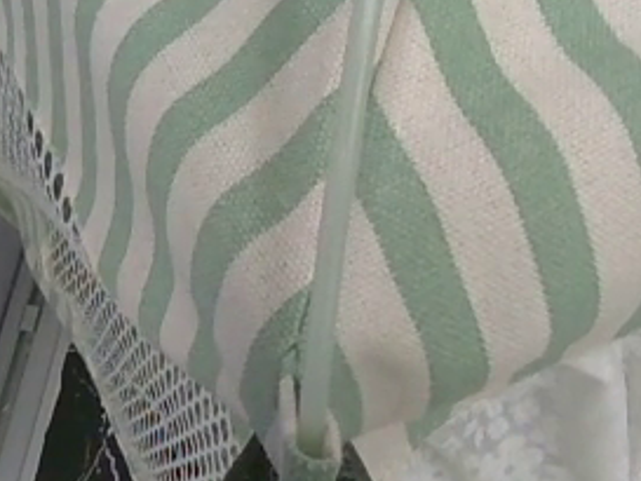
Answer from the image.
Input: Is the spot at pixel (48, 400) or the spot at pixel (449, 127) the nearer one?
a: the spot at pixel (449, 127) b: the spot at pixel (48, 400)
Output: a: the spot at pixel (449, 127)
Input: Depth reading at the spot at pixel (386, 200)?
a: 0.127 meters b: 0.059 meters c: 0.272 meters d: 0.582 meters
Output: a: 0.127 meters
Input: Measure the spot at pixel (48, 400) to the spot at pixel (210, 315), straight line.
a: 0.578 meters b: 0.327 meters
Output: b: 0.327 meters
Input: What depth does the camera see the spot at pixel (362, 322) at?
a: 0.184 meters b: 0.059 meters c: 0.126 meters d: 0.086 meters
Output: c: 0.126 meters
